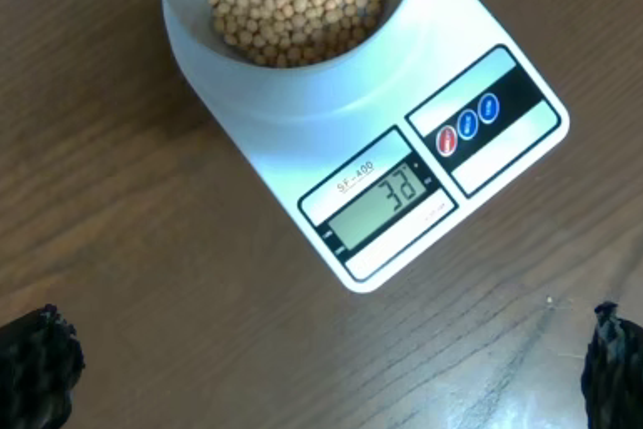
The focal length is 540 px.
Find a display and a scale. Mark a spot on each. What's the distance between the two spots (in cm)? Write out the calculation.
Display: pixel (399, 189), depth ≈ 28.6 cm
Scale: pixel (384, 134), depth ≈ 28.7 cm
Gap in the image plane ≈ 3.0 cm
Depth gap = 28.7 - 28.6 = 0.1 cm
Straight-line distance = sqrt(gap in the image plane^2 + depth gap^2) = sqrt(3.0^2 + 0.1^2) = 3.0 cm
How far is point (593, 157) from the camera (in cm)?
30.2
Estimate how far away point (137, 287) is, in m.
0.301
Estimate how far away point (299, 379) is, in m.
0.291
